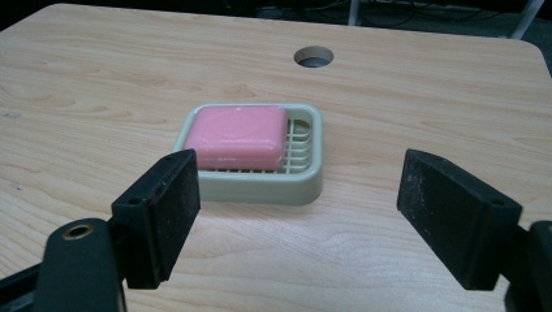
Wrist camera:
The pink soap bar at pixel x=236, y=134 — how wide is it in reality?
about 7.7 cm
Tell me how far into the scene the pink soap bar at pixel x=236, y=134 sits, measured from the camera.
about 21.9 cm
